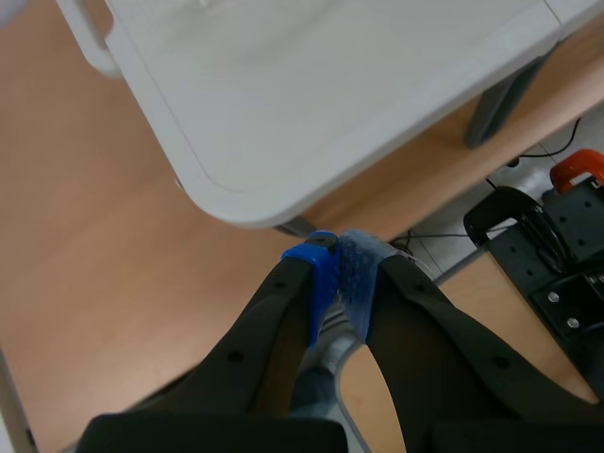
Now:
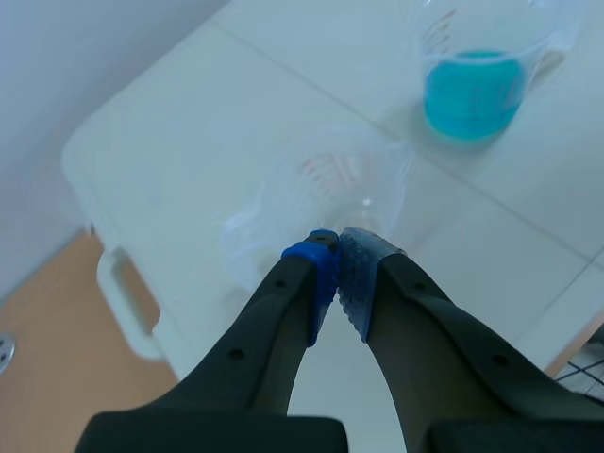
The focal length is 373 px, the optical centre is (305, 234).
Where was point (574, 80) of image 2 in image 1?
out of view
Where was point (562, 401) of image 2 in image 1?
on the gripper
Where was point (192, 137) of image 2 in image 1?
out of view
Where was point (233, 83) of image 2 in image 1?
out of view
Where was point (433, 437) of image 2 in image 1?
on the gripper
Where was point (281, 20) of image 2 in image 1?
out of view
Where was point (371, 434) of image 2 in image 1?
[288, 132]
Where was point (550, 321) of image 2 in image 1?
[479, 48]
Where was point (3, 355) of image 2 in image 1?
out of view
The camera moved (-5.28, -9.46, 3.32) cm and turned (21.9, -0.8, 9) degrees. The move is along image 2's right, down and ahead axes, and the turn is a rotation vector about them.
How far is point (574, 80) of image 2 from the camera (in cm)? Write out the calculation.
Same point in image 1: out of view, so can't triangulate
Estimated depth: about 30.1 cm
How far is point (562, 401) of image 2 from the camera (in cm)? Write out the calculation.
Same point in image 1: it moves with the camera, so can't triangulate
Estimated depth: about 5.8 cm
